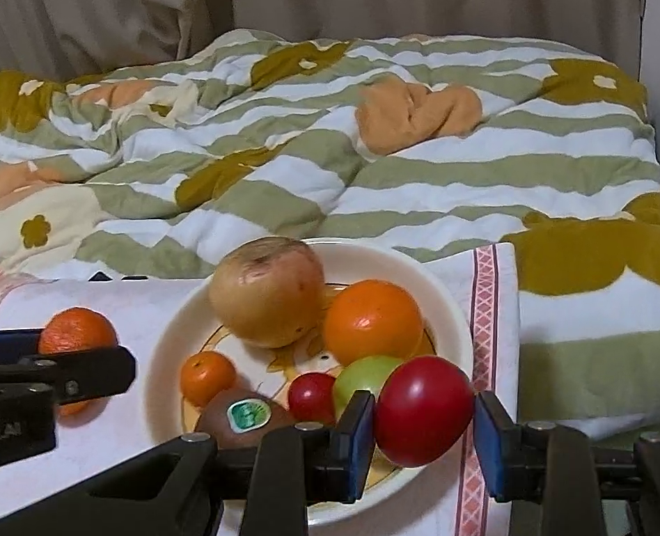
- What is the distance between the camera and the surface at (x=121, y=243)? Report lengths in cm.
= 78.9
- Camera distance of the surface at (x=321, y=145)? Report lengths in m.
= 0.793
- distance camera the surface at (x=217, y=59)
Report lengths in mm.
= 1222
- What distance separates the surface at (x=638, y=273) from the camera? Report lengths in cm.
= 41.7
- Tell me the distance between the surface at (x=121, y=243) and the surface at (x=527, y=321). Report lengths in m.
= 0.624
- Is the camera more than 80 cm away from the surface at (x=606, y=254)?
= no
